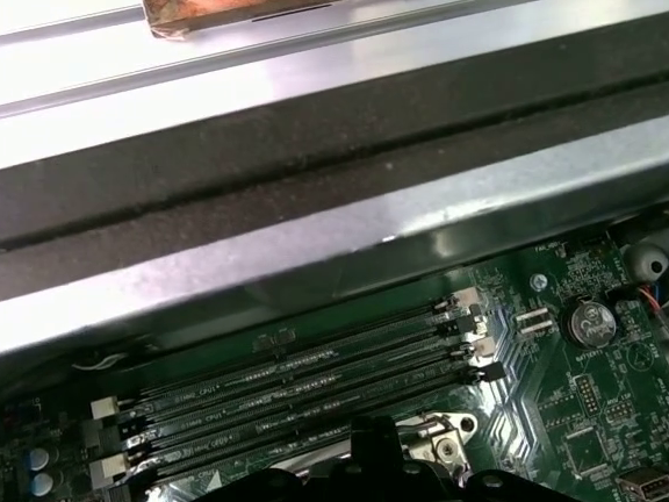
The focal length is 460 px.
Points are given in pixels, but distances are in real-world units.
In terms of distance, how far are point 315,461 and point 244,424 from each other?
3.2cm

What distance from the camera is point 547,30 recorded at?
0.256 metres

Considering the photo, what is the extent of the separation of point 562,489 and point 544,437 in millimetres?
22

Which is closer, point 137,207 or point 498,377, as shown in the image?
point 137,207

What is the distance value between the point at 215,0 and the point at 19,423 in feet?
0.708

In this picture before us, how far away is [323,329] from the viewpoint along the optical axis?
193mm

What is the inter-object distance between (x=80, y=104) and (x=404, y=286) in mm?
187

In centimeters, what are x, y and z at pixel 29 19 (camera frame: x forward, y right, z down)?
(24.5, -16.1, -12.2)

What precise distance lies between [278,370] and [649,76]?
6.42 inches

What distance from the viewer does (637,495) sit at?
0.179 m

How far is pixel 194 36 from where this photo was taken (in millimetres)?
245

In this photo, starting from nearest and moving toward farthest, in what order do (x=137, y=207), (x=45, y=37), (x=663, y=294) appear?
(x=137, y=207) → (x=663, y=294) → (x=45, y=37)

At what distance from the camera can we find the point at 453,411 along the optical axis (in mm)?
188

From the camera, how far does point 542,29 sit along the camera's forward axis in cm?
25.6

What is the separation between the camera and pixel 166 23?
0.238 meters

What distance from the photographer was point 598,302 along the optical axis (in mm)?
195

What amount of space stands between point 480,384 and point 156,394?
5.21 inches

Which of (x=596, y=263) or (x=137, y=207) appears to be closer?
(x=137, y=207)

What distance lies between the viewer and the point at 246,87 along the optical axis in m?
0.241

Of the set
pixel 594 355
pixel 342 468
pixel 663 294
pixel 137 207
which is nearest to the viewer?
pixel 137 207

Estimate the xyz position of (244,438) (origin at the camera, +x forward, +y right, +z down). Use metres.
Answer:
(0.182, -0.036, 0.074)

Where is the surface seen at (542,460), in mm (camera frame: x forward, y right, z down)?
(185, 86, 87)
